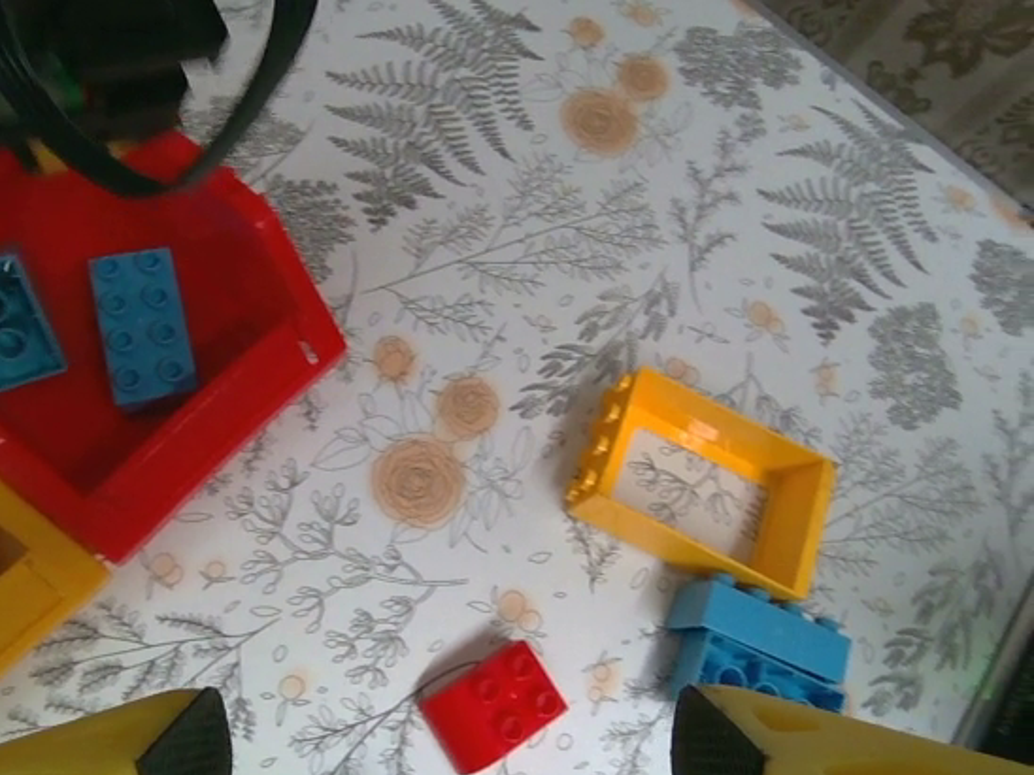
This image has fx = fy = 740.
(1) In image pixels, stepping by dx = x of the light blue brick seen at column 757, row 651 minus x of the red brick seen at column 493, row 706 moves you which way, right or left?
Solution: right
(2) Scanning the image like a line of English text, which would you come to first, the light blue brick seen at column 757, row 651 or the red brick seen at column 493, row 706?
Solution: the red brick
